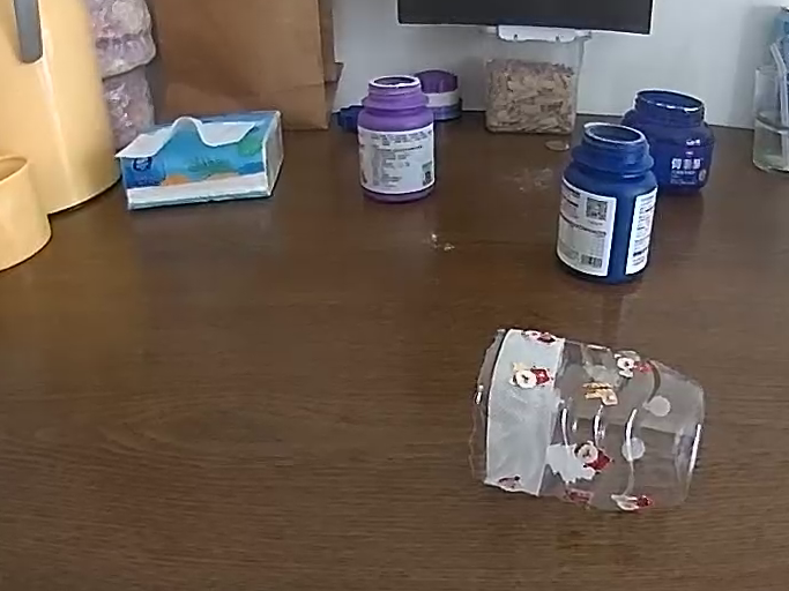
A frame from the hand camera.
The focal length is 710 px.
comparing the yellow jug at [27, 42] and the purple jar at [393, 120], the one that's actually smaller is the purple jar.
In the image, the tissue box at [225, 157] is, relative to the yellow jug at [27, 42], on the right.
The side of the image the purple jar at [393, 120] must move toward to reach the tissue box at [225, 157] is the left.
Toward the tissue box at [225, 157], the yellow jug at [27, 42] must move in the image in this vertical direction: down.
